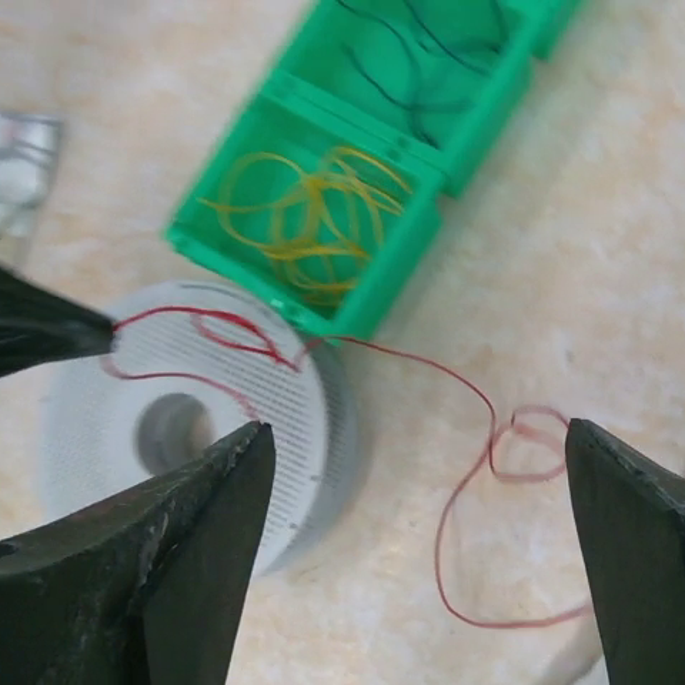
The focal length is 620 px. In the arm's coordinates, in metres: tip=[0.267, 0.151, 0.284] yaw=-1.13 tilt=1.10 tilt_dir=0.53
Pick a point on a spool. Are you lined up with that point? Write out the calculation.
Spool: at (130, 428)
Where the gripper would land if lowered straight down: (491, 466)
Gap right in the image ≈ -0.221 m
Gap up in the image ≈ 0.021 m
Image right, in the arm's axes = (cos(yaw), sin(yaw)) = (cos(-1.13), sin(-1.13)) = (0.427, -0.904)
Image up, in the arm's axes = (-sin(yaw), cos(yaw)) = (0.904, 0.427)
Move = gap right × image right + gap up × image up = -0.221 × (0.427, -0.904) + 0.021 × (0.904, 0.427) = (-0.075, 0.209) m
Target = tip + move = (0.267, 0.151) + (-0.075, 0.209) = (0.192, 0.360) m
Length of the move = √((-0.075)² + 0.209²) = 0.222 m
Lined up (within 0.02 m)? 0.222 ≥ 0.02, so no
